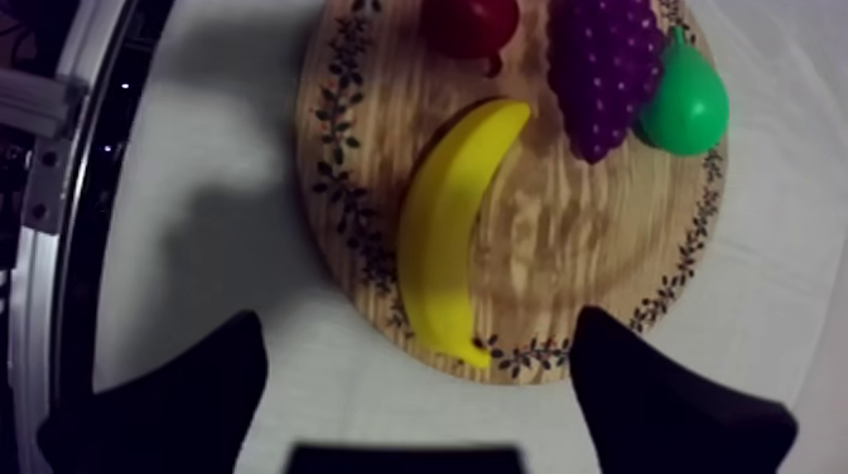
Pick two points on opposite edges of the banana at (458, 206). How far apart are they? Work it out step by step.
Physical size ≈ 12.5 cm
Edges: (434, 349), (475, 108)
Size in the image = √((475 - 434)² + (349 - 108)²) = 244 px
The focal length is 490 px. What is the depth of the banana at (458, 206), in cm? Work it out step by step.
Depth = focal length · physical size / size in the image = 490 · 12.5 / 244 = 25.1 cm
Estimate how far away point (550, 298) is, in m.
0.295
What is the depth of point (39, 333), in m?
0.206
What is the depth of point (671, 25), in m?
0.289
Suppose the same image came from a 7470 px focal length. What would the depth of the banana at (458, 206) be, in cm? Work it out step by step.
Depth = focal length · physical size / size in the image = 7470 · 12.5 / 244 = 382.7 cm
